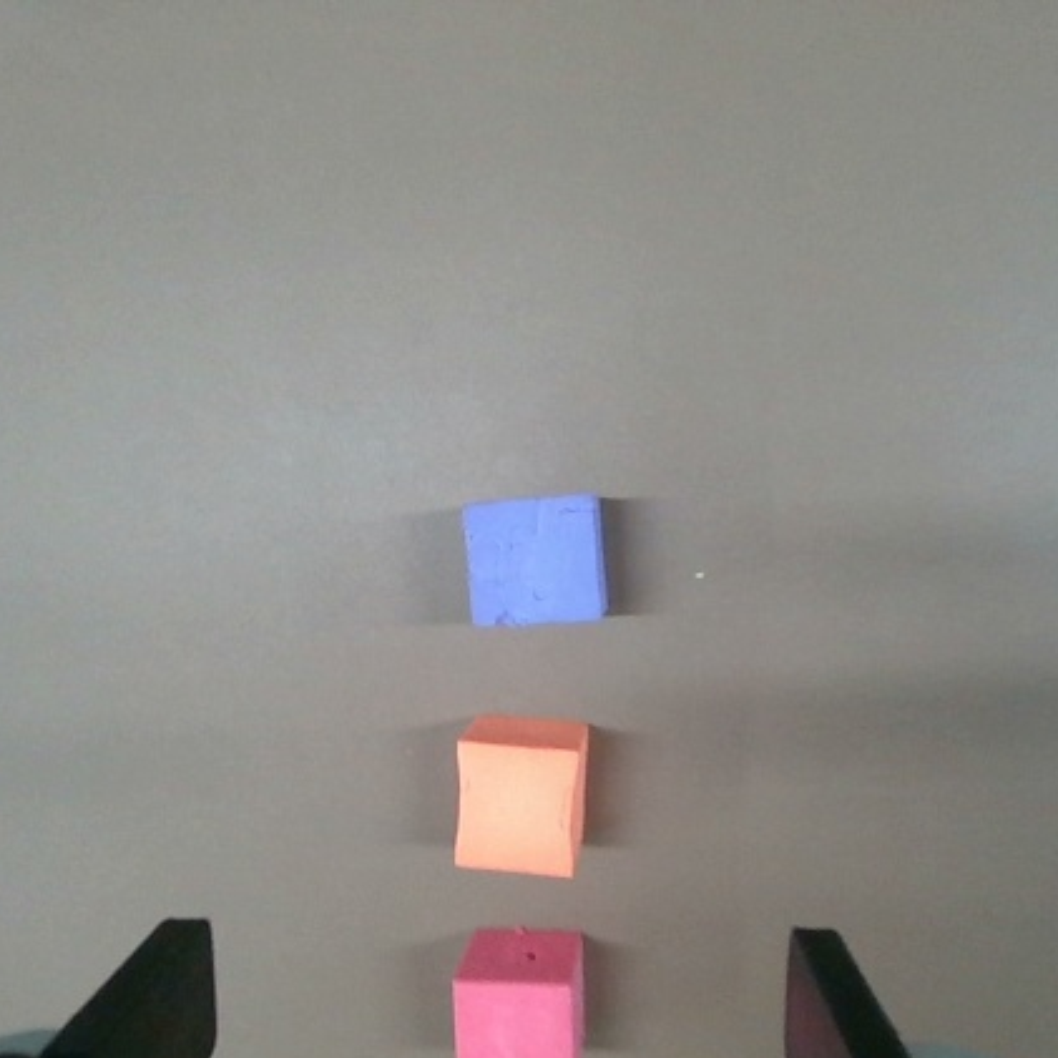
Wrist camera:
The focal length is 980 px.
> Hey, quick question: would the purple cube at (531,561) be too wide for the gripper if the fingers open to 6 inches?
No.
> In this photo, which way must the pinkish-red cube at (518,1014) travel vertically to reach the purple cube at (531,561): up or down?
up
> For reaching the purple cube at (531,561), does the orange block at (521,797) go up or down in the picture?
up
